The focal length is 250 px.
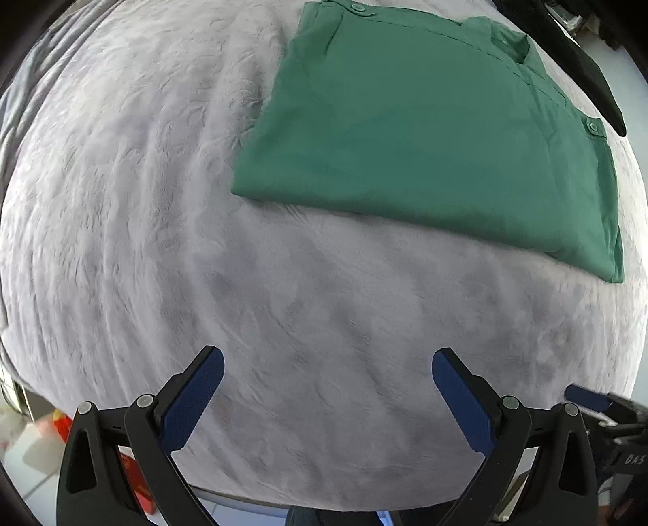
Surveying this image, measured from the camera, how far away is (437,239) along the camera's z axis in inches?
6.32

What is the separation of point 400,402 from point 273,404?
0.291 ft

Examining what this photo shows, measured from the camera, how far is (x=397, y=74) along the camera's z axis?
16.5cm

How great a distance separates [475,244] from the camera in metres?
0.160

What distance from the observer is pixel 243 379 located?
5.84 inches

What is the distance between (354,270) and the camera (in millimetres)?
156

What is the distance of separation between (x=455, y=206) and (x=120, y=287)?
11.09 inches

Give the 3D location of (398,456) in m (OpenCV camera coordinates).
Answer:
(0.061, 0.146, 0.151)

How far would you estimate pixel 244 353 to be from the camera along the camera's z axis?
5.87 inches

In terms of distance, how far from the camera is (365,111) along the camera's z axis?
163mm

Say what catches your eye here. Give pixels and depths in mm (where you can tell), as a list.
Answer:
- green shirt (425, 134): 165 mm
- black garment (579, 60)
- grey bedspread (161, 242): 158 mm

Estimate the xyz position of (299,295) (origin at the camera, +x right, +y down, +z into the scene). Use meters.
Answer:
(-0.013, 0.014, 0.153)

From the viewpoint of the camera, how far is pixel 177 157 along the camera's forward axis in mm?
156

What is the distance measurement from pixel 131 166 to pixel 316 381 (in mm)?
233

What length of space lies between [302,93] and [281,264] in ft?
0.456
